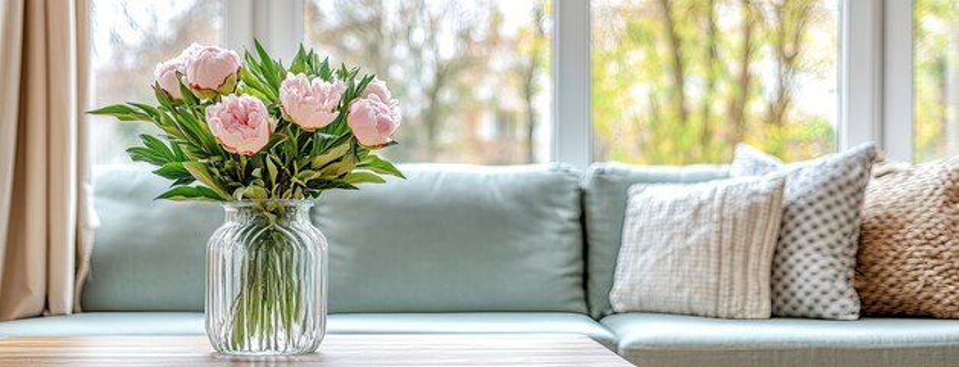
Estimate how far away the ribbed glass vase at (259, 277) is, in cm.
182.9
